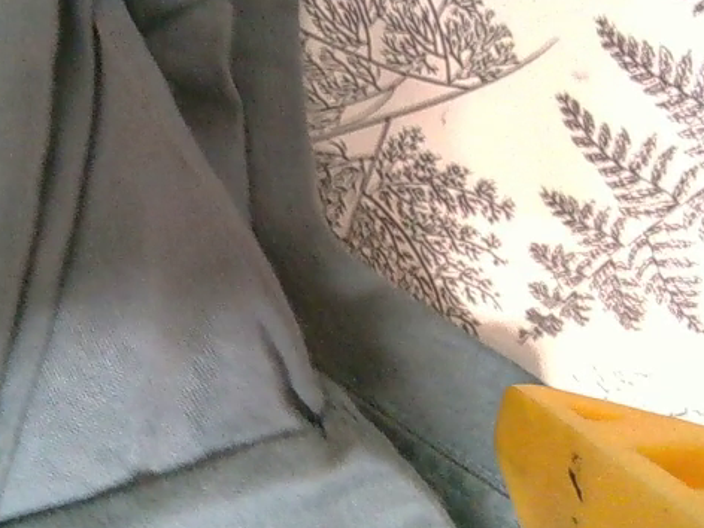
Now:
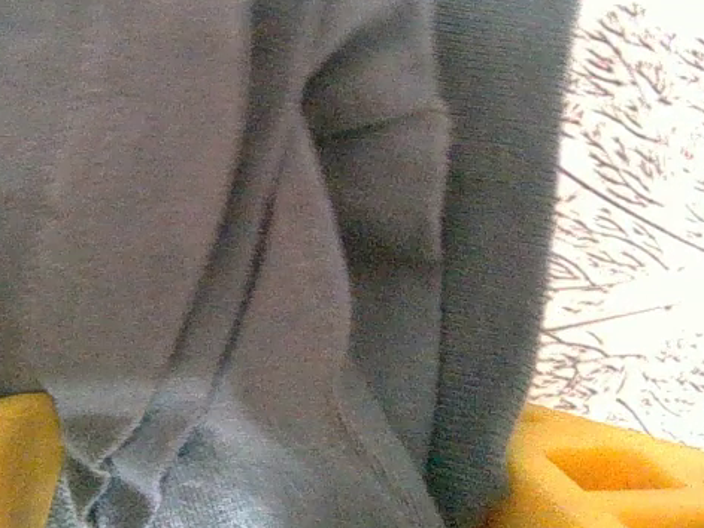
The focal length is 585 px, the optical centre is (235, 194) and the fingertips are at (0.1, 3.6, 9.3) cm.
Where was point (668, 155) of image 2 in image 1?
[363, 7]
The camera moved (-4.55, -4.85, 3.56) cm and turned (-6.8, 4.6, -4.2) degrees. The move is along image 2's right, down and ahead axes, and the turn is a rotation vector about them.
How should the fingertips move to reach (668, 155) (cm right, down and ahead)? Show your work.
In image 1: (363, 7)
Lens distortion: small
Without the rotation = (363, 7) rotated by (6.8, -4.6, 4.2) degrees = (335, -61)
Parallax in x = 335 - 668 = -333 px
Pixels from centre = 335 - 235 = 100 px
Depth = (focal length × move right - pixels from centre × move ahead) / parallax = (585 × (-4.55) - 100 × 3.56) / (-333) = (-2661.75 - 356) / (-333) = -3017.75 / (-333) = 9.1 cm
Right of the camera = (x - centre x) × depth / focal length = (668 - 235) × 9.1 / 585 = 6.7 cm
Down from the camera = (y - centre y) × depth / focal length = (155 - 194) × 9.1 / 585 = -0.6 cm
From the fingertips = (right, down, depth) - fingertips = (6.7, -0.6, 9.1) - (0.1, 3.6, 9.3) = (6.6, -4.2, -0.2) cm
Between the fingers? no
